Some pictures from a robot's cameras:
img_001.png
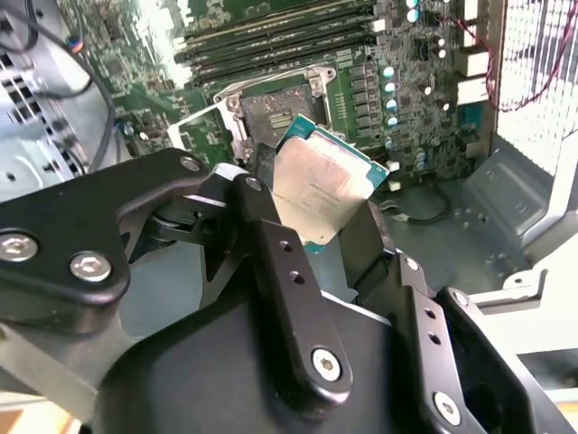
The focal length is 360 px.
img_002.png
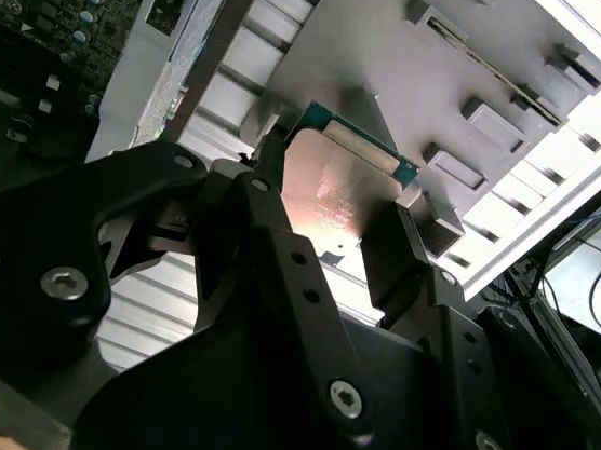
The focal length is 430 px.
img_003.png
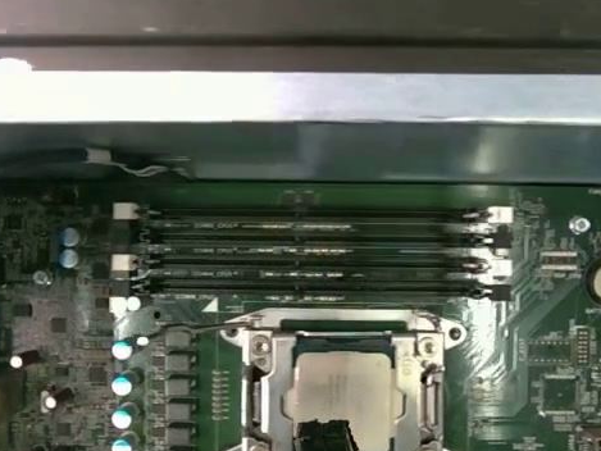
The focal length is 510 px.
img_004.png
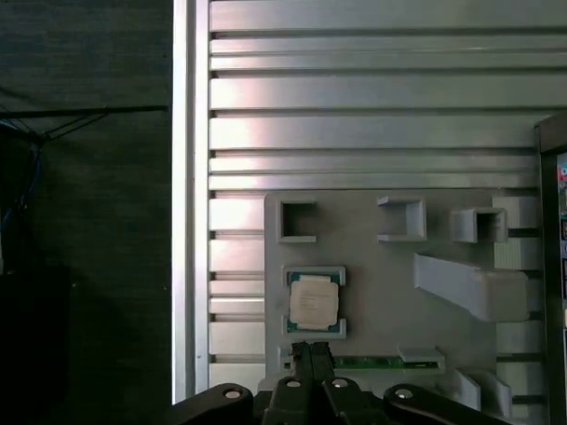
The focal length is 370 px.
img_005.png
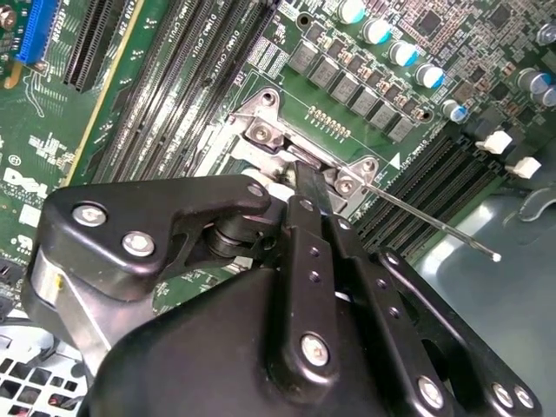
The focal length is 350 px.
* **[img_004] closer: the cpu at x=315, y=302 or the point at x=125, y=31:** The cpu at x=315, y=302
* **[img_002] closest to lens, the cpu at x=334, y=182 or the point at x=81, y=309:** The point at x=81, y=309
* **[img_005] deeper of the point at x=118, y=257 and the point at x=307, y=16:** The point at x=307, y=16
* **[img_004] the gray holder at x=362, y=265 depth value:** 350 mm
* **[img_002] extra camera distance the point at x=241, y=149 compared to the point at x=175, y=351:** 301 mm
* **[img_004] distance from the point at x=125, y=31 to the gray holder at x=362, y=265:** 1284 mm
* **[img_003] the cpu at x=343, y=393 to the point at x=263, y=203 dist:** 85 mm
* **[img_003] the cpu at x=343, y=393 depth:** 205 mm
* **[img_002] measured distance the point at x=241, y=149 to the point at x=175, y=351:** 314 mm
